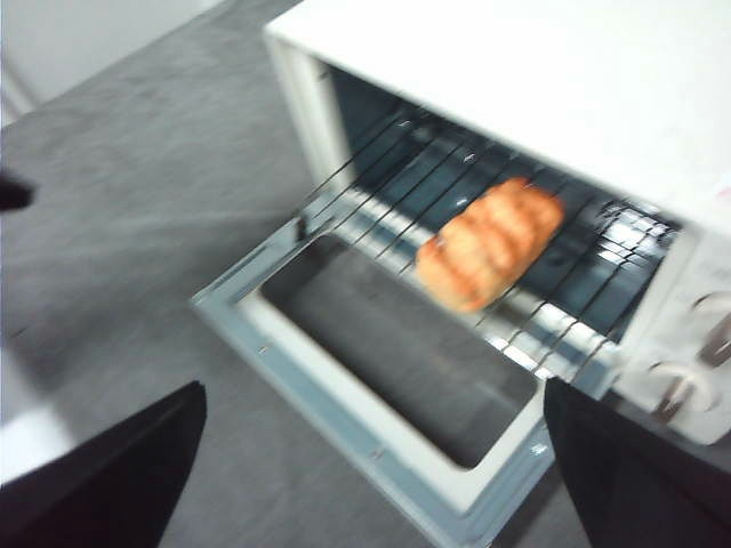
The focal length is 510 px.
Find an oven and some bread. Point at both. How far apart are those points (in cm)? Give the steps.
Oven: at (423, 103), depth ≈ 29.7 cm
Bread: at (483, 250), depth ≈ 32.0 cm
Offset across the image ≈ 9.3 cm
Depth offset = 32.0 - 29.7 = 2.3 cm
Distance = √(offset across the image² + depth offset²) = √(9.3² + 2.3²) = 9.6 cm
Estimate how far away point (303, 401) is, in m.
0.373
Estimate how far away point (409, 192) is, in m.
0.498
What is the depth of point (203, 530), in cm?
36.6
